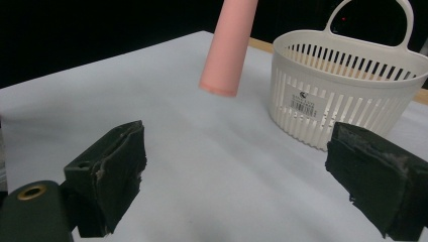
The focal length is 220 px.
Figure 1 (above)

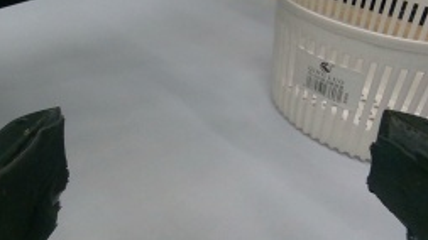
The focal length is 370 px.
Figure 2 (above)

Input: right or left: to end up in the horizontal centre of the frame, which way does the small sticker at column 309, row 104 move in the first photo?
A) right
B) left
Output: B
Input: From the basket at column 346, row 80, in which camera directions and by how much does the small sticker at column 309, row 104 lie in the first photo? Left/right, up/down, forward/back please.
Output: left 1.7 cm; down 1.9 cm; forward 3.8 cm
